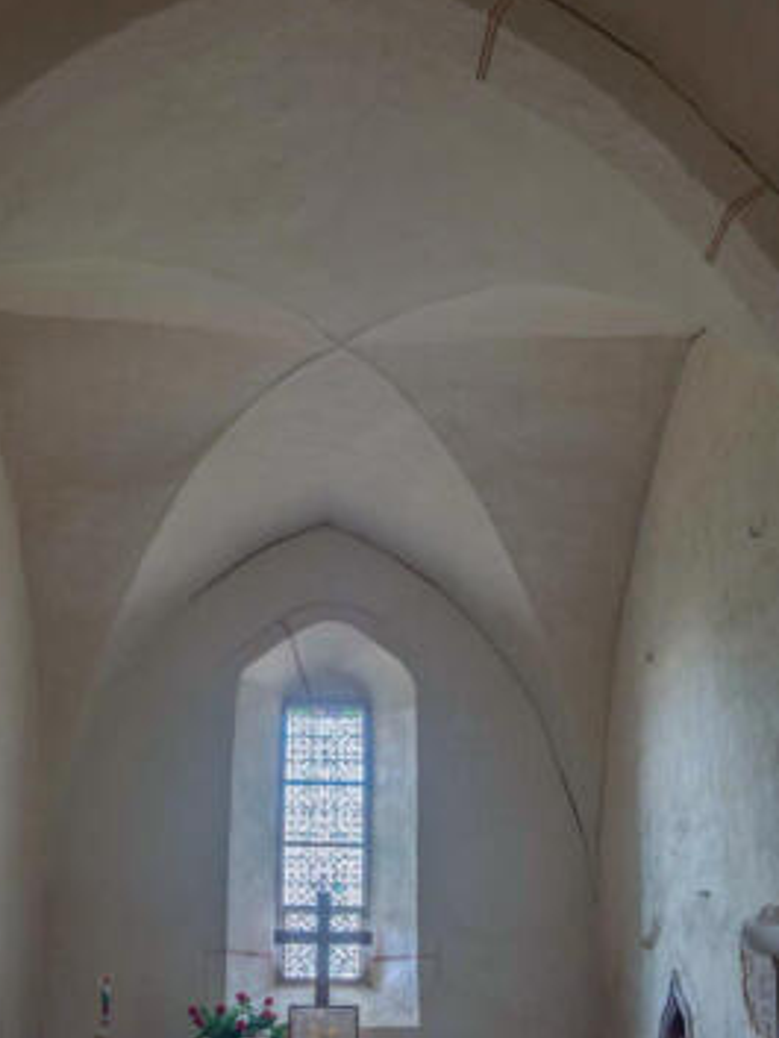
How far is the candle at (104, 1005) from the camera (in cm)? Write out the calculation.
Edges: (106, 975), (104, 1028)
Real size ≈ 31.8 cm
Size in the image = √((106 − 104)² + (1028 − 975)²) = 53 px
Focal length ≈ 1490 px
Depth = focal length × real size / size in the image = 1490 × 31.8 / 53 = 894.0 cm
